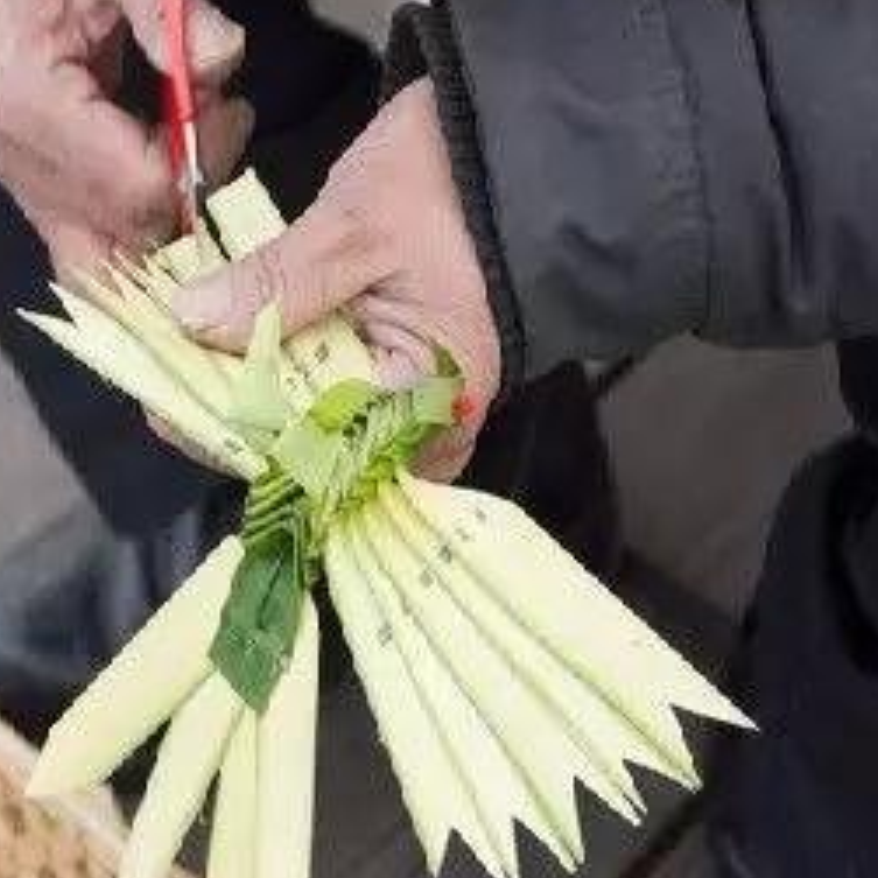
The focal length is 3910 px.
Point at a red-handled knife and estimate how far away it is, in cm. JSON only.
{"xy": [180, 71], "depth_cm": 110.7}
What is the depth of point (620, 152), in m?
1.040
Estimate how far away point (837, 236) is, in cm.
107.0
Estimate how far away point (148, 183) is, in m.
1.139
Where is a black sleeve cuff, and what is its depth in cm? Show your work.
Location: (466, 155)
Endpoints: (414, 5), (515, 383)
Size in the image = √((515 - 414)² + (383 - 5)²) = 391 px
Actual size ≈ 10.4 cm
Distance from the camera = focal length × actual size / size in the image = 3910 × 10.4 / 391 = 104.0 cm
